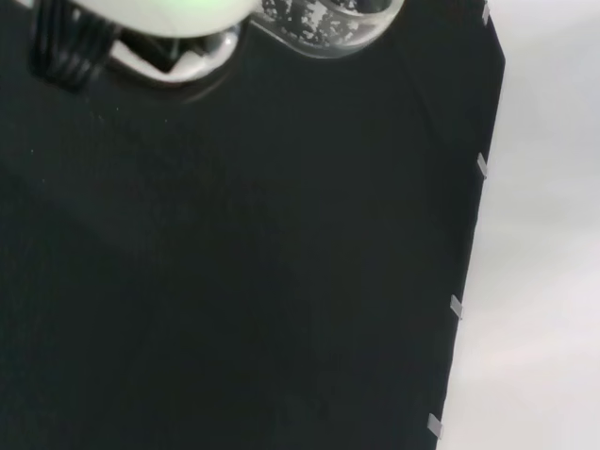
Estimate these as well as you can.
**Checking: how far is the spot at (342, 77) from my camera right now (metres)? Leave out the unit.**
0.580

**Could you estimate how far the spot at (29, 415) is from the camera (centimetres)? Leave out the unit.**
30.3

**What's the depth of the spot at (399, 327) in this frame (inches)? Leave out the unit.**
26.0

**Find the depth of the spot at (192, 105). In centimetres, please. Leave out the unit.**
40.8

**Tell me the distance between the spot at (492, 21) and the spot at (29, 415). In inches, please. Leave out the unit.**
37.9

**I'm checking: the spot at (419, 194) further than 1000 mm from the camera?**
no

